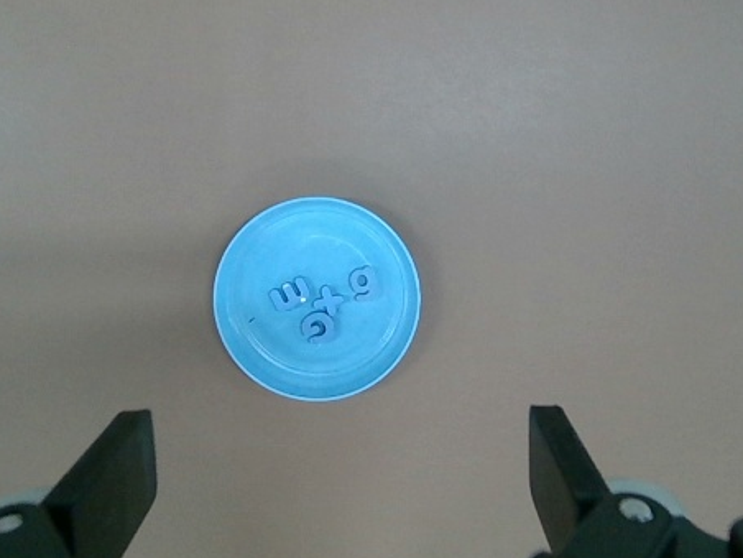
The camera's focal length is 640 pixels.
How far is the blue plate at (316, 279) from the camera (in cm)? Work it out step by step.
Real size ~ 19.7 cm
Edges: (214, 299), (419, 299)
Size in the image = 419 - 214 = 205 px
Distance = focal length * real size / size in the image = 640 * 19.7 / 205 = 61.5 cm
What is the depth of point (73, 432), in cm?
63.5
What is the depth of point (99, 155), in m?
0.622
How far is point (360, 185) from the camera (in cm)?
63.0
